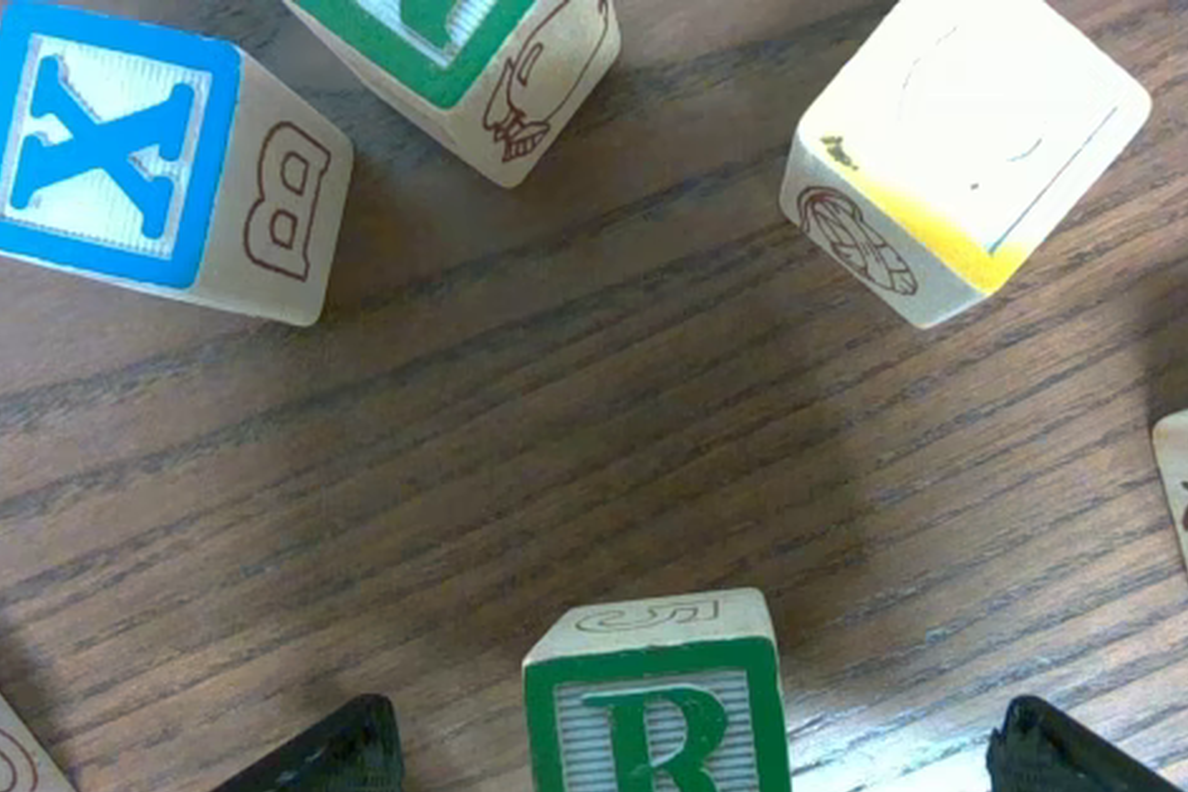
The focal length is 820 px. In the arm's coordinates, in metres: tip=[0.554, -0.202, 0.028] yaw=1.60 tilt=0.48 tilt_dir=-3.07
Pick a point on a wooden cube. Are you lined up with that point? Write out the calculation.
Wooden cube: at (652, 672)
Where the gripper would land: (680, 744)
Offset right in the picture ≈ -0.003 m
Offset up in the picture ≈ 0.009 m
Picture right, in the arm's axes = (cos(yaw), sin(yaw)) = (cos(1.60), sin(1.60)) = (-0.029, 1.000)
Picture up, in the arm's axes = (-sin(yaw), cos(yaw)) = (-1.000, -0.029)
Move = offset right * picture right + offset up * picture up = -0.003 * (-0.029, 1.000) + 0.009 * (-1.000, -0.029) = (-0.009, -0.003) m
Goal = tip + move = (0.554, -0.202) + (-0.009, -0.003) = (0.545, -0.205) m
Length of the move = sqrt((-0.009)^2 + (-0.003)^2) = 0.009 m
Lined up (within 0.02 m)? 0.009 < 0.02, so yes
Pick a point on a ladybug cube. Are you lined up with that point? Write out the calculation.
Ladybug cube: at (977, 114)
Where the gripper would land: (680, 744)
Offset right in the picture ≈ 0.033 m
Offset up in the picture ≈ 0.072 m
Picture right, in the arm's axes = (cos(yaw), sin(yaw)) = (cos(1.60), sin(1.60)) = (-0.029, 1.000)
Picture up, in the arm's axes = (-sin(yaw), cos(yaw)) = (-1.000, -0.029)
Move = offset right * picture right + offset up * picture up = 0.033 * (-0.029, 1.000) + 0.072 * (-1.000, -0.029) = (-0.073, 0.031) m
Goal = tip + move = (0.554, -0.202) + (-0.073, 0.031) = (0.481, -0.171) m
Length of the move = sqrt((-0.073)^2 + 0.031^2) = 0.079 m
Lined up (within 0.02 m)? 0.079 >= 0.02, so no
